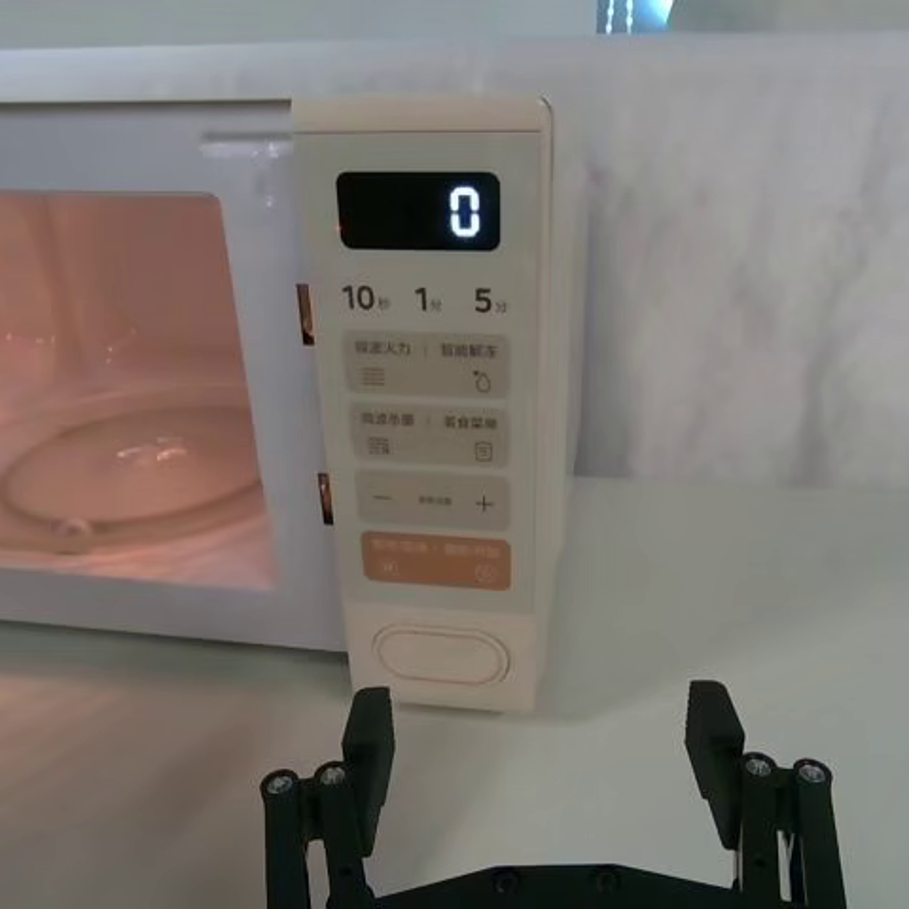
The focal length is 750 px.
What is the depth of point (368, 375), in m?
0.262
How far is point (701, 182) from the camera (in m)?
0.555
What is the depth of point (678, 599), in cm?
42.2
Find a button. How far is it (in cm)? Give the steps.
Pixel: (444, 658)
Opposite edges: (373, 650), (507, 661)
Span in pixels = √((507 - 373)² + (661 - 650)²) = 134 px
Real span ≈ 5.6 cm
Depth = focal length · real span / span in pixels = 750 · 5.6 / 134 = 31.3 cm
